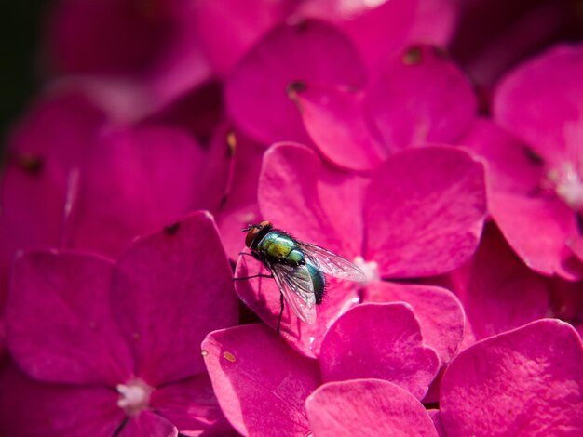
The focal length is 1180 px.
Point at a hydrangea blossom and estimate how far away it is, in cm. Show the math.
Pixel: (383, 222)
Opposite edges: (237, 265), (483, 198)
Apparent size = √((483 − 237)² + (265 − 198)²) = 255 px
Real size ≈ 2.2 cm
Distance from the camera = focal length × real size / apparent size = 1180 × 2.2 / 255 = 10.2 cm
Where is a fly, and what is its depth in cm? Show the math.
Pixel: (296, 268)
Opposite edges: (243, 231), (363, 281)
Apparent size = √((363 − 243)² + (281 − 231)²) = 130 px
Real size ≈ 1.0 cm
Distance from the camera = focal length × real size / apparent size = 1180 × 1.0 / 130 = 9.1 cm
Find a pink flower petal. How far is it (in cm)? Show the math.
Pixel: (173, 297)
Opposite edges: (153, 385), (192, 214)
Apparent size = √((192 − 153)² + (385 − 214)²) = 175 px
Real size ≈ 1.5 cm
Distance from the camera = focal length × real size / apparent size = 1180 × 1.5 / 175 = 10.1 cm
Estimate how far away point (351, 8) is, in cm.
12.7
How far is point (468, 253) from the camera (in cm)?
9.8
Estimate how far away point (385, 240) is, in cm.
10.2
